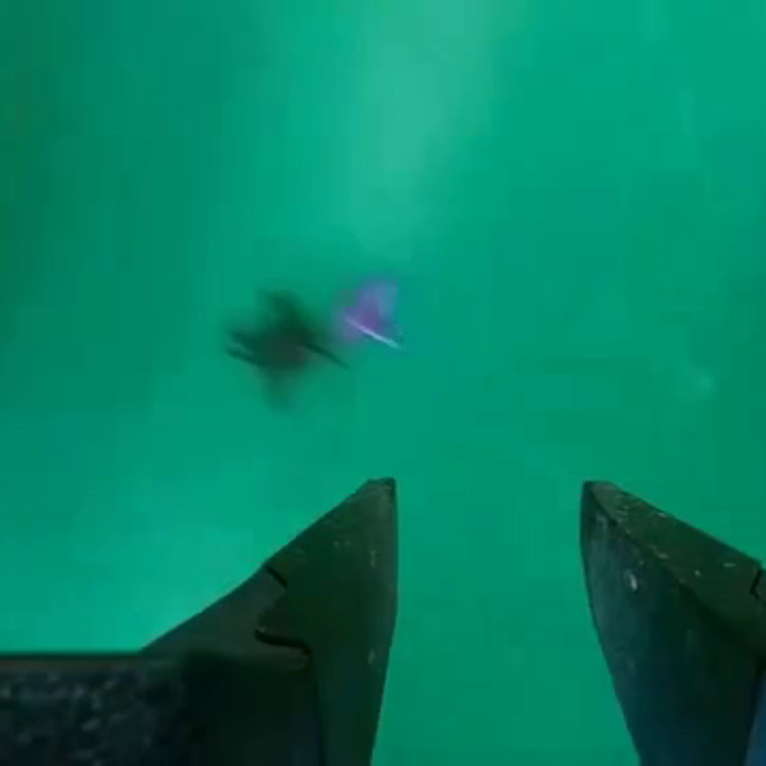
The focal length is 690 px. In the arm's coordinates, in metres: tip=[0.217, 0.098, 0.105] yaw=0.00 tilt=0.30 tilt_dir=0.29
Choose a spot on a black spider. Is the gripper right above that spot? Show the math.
Black spider: pixel (277, 339)
Spot straight below the gripper: (361, 361)
Gap right in the picture: about -0.025 m
Gap up in the picture: about 0.009 m
Picture right, in the arm's axes = (cos(yaw), sin(yaw)) = (cos(0.00), sin(0.00)) = (1.000, 0.000)
Picture up, in the arm's axes = (-sin(yaw), cos(yaw)) = (0.000, 1.000)
Move = gap right * picture right + gap up * picture up = -0.025 * (1.000, 0.000) + 0.009 * (0.000, 1.000) = (-0.025, 0.009) m
Target = tip + move = (0.217, 0.098) + (-0.025, 0.009) = (0.192, 0.107) m
Length of the move = sqrt((-0.025)^2 + 0.009^2) = 0.027 m
Lined up (within 0.02 m)? 0.027 >= 0.02, so no
